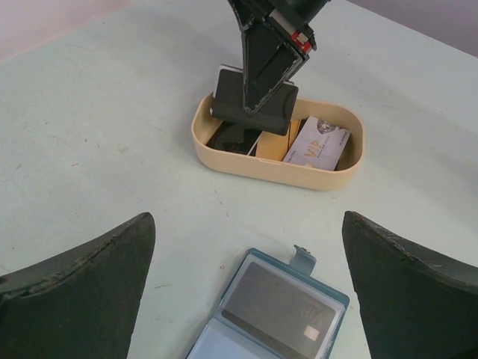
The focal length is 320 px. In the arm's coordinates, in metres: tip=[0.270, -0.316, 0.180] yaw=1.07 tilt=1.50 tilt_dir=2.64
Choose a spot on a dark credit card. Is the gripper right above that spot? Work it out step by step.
Dark credit card: at (270, 308)
Where the gripper would land: (244, 307)
Offset right in the image ~ 0.022 m
Offset up in the image ~ -0.001 m
Image right, in the arm's axes = (cos(yaw), sin(yaw)) = (cos(1.07), sin(1.07)) = (0.480, 0.877)
Image up, in the arm's axes = (-sin(yaw), cos(yaw)) = (-0.877, 0.480)
Move = offset right * image right + offset up * image up = 0.022 * (0.480, 0.877) + (-0.001) * (-0.877, 0.480) = (0.011, 0.019) m
New position = tip + move = (0.270, -0.316) + (0.011, 0.019) = (0.281, -0.297) m
Distance to move = sqrt(0.011**2 + 0.019**2) = 0.022 m
Lined up (within 0.02 m)? 0.022 >= 0.02, so no
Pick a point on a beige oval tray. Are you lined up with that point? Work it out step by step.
Beige oval tray: at (269, 170)
Where the gripper would land: (244, 307)
Offset right in the image ~ 0.025 m
Offset up in the image ~ 0.134 m
Image right, in the arm's axes = (cos(yaw), sin(yaw)) = (cos(1.07), sin(1.07)) = (0.480, 0.877)
Image up, in the arm's axes = (-sin(yaw), cos(yaw)) = (-0.877, 0.480)
Move = offset right * image right + offset up * image up = 0.025 * (0.480, 0.877) + 0.134 * (-0.877, 0.480) = (-0.106, 0.086) m
New position = tip + move = (0.270, -0.316) + (-0.106, 0.086) = (0.164, -0.230) m
Distance to move = sqrt((-0.106)**2 + 0.086**2) = 0.136 m
Lined up (within 0.02 m)? 0.136 >= 0.02, so no
